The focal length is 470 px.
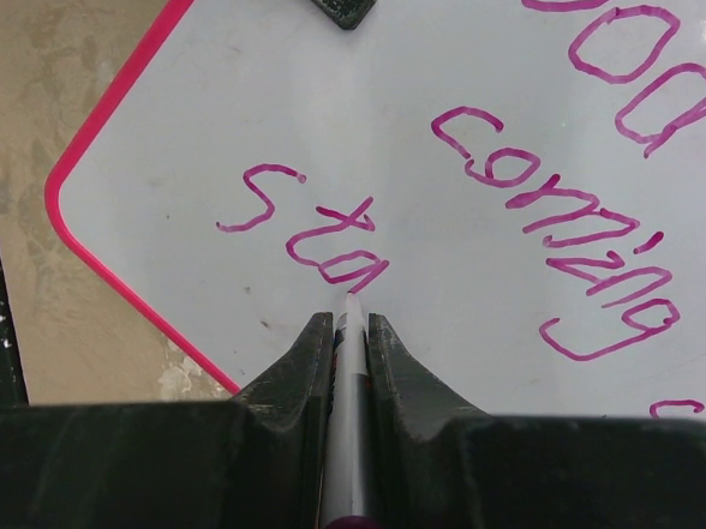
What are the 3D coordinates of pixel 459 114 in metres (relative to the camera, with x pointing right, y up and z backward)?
(0.033, 0.046, -0.145)

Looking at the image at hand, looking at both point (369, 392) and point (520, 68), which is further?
point (520, 68)

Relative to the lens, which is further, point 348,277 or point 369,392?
point 348,277

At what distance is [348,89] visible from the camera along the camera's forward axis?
5.86 inches

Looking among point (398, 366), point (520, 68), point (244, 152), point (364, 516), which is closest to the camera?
point (364, 516)

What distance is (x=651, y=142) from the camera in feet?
0.454

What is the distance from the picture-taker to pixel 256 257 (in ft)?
0.609

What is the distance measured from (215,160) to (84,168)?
0.186 feet

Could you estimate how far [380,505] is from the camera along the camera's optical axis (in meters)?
0.070

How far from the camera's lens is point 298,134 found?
0.521 feet

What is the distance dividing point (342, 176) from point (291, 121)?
0.025 meters

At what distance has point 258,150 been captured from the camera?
0.540ft

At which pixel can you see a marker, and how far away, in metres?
(348,434), 0.085 metres

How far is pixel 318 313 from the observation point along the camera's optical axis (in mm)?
139

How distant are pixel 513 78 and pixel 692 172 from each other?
61mm

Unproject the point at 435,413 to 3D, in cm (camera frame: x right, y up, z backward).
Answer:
(1.4, -2.5, -7.8)

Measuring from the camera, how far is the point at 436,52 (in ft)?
0.456

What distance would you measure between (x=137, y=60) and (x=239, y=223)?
65 mm
